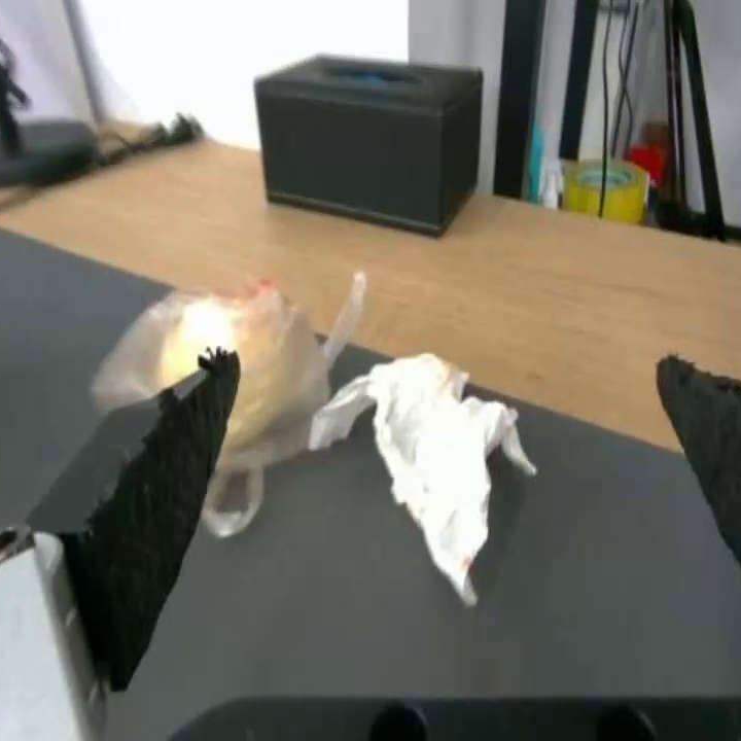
Need the farther of the black box at (364, 140) and the white tissue wad at (436, 435) from the camera.
a) the white tissue wad
b) the black box
b
So how far is the white tissue wad at (436, 435) from the black box at (364, 140)?
a) 0.147 m
b) 0.073 m
c) 0.586 m
d) 0.293 m
d
Estimate the actual length of the black box at (364, 140).
a) 0.222 m
b) 0.379 m
a
